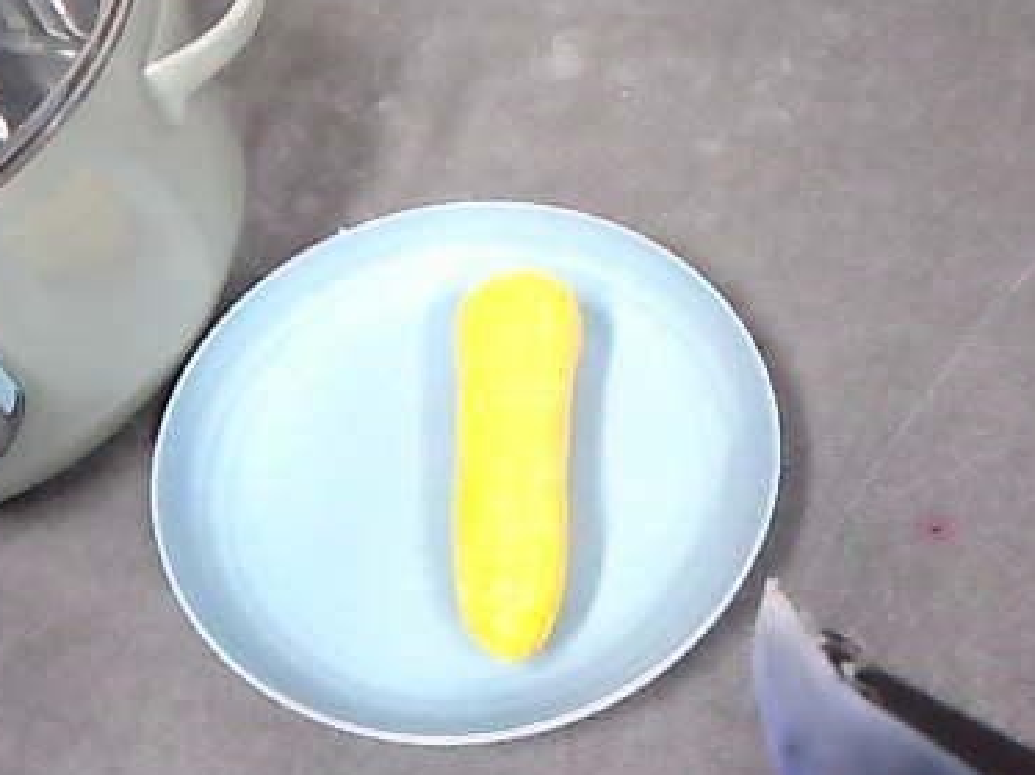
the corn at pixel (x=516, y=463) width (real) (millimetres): 34
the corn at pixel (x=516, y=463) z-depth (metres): 0.375
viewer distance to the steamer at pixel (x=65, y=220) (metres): 0.371
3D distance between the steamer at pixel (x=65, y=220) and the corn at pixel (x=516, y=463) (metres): 0.153
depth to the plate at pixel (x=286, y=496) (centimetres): 42.3
